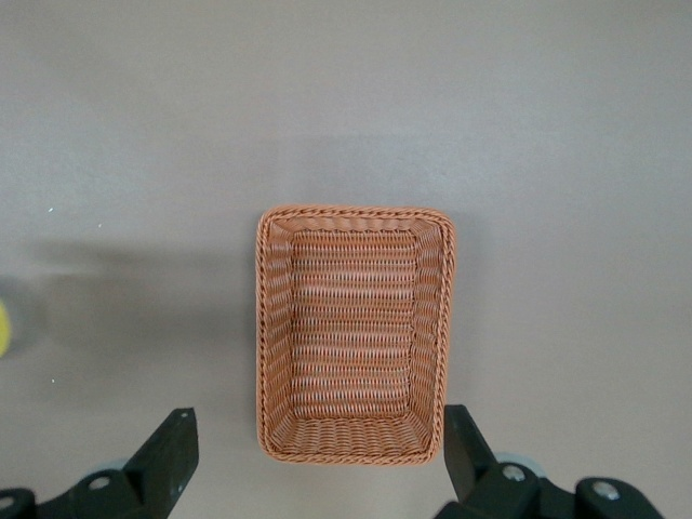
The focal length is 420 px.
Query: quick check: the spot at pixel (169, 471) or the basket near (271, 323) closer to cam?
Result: The spot at pixel (169, 471) is in front.
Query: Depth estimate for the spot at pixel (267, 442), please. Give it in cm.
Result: About 55.2 cm.
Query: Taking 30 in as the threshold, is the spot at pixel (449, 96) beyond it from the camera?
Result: No.
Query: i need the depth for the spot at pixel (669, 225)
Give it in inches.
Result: Around 22.1 in.
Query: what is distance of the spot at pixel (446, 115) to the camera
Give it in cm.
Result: The camera is 54.5 cm from the spot at pixel (446, 115).
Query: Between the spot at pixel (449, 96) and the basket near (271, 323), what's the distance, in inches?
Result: Roughly 14.7 in in a straight line.
